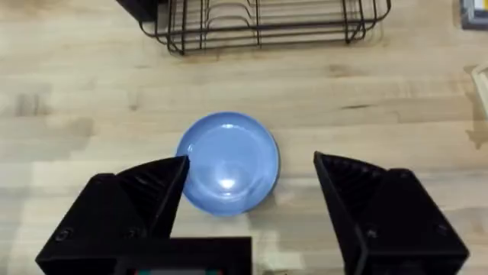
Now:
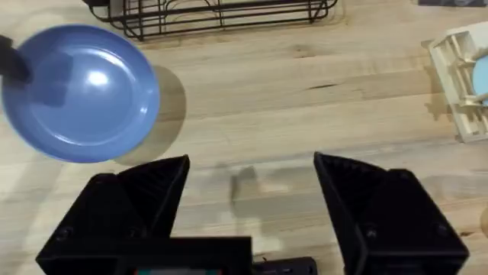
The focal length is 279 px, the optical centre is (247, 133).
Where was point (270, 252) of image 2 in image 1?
[291, 270]
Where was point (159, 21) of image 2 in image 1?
[200, 38]
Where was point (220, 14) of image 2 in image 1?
[258, 32]
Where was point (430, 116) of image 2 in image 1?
[471, 144]
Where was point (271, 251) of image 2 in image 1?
[293, 269]
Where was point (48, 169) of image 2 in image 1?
[89, 169]
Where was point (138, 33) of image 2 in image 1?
[180, 48]
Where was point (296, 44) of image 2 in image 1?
[331, 64]
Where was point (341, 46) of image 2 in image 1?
[377, 67]
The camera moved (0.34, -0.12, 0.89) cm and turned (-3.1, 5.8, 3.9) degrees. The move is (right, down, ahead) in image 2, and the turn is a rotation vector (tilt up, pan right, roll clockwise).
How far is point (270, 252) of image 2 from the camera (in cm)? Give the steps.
Match in image 1: (291, 270)
Lens distortion: small
Corrected for the turn = (291, 270) rotated by (3.1, -5.8, -3.9) degrees = (270, 248)
Shift in y = 248 - 252 = -4 px, too small to triangulate
Depth by eye ≈ 45.9 cm
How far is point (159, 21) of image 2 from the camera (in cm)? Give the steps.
Match in image 1: (200, 38)
Lens distortion: small
Corrected for the turn = (200, 38) rotated by (3.1, -5.8, -3.9) degrees = (162, 23)
Shift in x = 162 - 159 = 3 px, too small to triangulate
Depth by eye ≈ 51.8 cm
